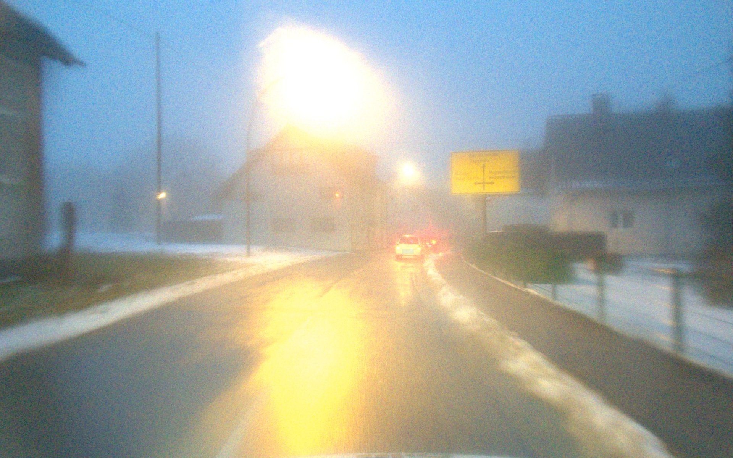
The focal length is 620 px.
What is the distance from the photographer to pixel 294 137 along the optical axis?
5167 centimetres

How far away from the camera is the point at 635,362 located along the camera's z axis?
270 inches

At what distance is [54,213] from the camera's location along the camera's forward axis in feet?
45.5

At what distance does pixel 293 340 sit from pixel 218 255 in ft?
60.4

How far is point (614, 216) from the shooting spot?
3581 centimetres

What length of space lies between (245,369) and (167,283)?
8615 millimetres

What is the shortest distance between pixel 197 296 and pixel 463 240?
44.9ft

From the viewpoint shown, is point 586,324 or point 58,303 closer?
point 586,324

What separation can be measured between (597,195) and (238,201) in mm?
29754

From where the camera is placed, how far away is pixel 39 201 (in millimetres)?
15303

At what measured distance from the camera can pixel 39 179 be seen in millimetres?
15317

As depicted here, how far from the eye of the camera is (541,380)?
21.0 ft

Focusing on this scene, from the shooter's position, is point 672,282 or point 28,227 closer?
point 672,282

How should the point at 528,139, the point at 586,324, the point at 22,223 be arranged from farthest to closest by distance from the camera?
the point at 528,139 > the point at 22,223 > the point at 586,324

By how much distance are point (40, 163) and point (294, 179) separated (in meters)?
36.4

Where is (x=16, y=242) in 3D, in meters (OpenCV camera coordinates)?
(-8.48, 0.39, 14.67)

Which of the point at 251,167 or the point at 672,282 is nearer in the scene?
the point at 672,282

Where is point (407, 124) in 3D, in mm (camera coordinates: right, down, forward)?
(1450, -3937, 25287)

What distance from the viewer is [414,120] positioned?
2529 centimetres

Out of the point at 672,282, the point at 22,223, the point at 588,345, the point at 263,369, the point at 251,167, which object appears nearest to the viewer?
the point at 263,369

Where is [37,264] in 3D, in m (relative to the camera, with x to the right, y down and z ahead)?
(-8.09, 0.91, 14.90)

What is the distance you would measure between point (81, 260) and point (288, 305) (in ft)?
26.0

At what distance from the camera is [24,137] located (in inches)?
590
